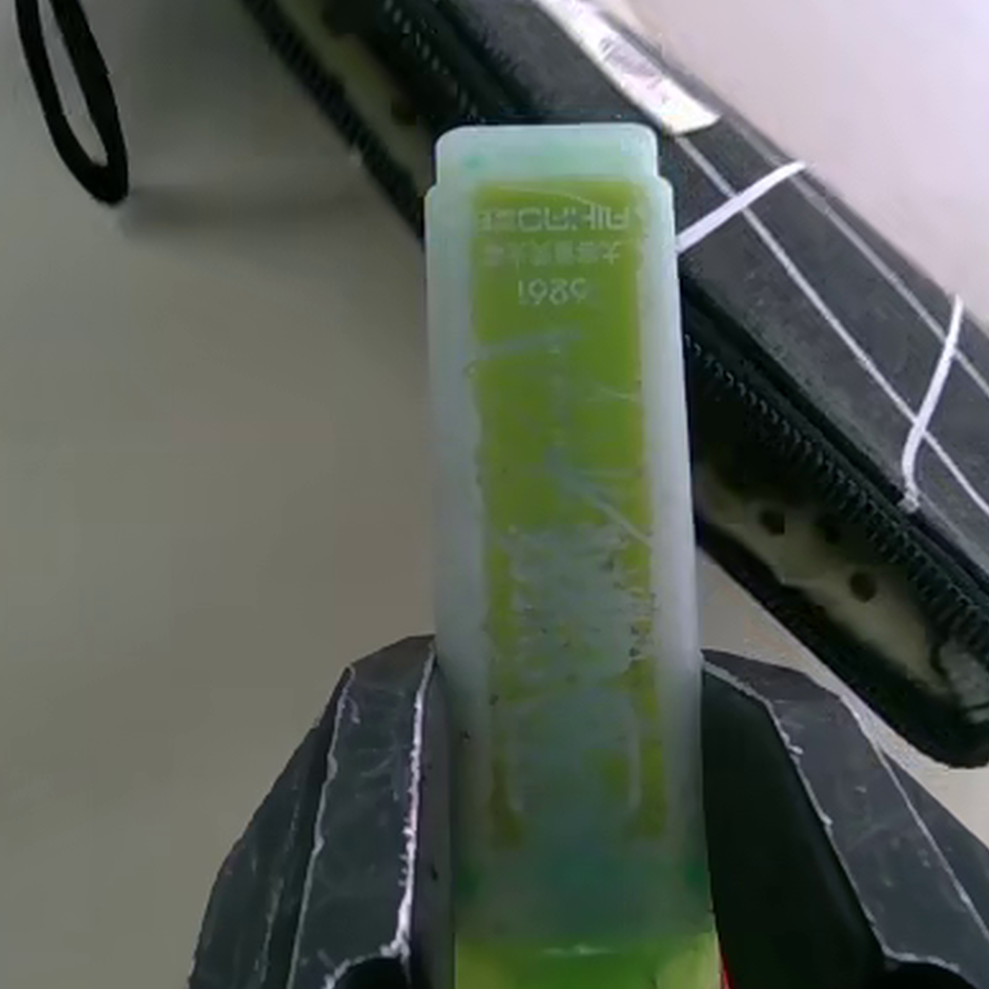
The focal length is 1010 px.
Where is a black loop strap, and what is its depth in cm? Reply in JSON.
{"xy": [103, 180], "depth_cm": 17.2}
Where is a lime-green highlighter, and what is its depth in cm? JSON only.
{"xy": [586, 954], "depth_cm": 8.4}
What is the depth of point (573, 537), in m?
0.09
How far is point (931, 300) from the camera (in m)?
0.17
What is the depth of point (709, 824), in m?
0.09
